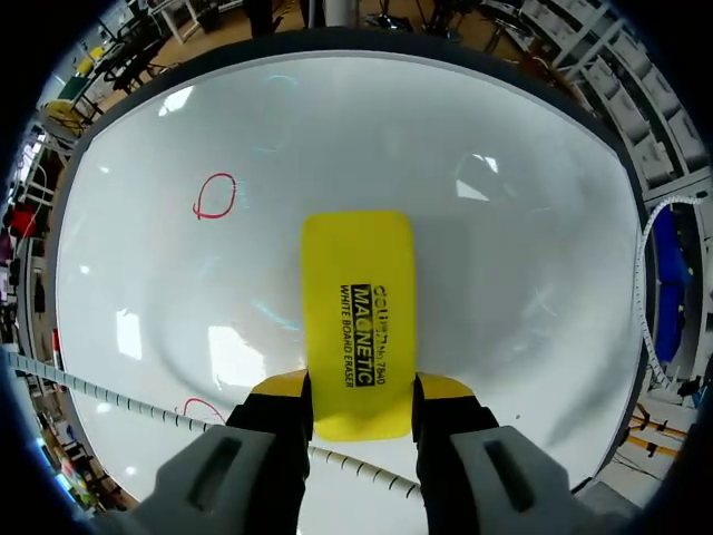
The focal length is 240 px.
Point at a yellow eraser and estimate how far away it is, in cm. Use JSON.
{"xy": [358, 253], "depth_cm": 9.4}
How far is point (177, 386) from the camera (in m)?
0.11
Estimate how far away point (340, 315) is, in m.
0.09
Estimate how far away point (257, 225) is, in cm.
12.5
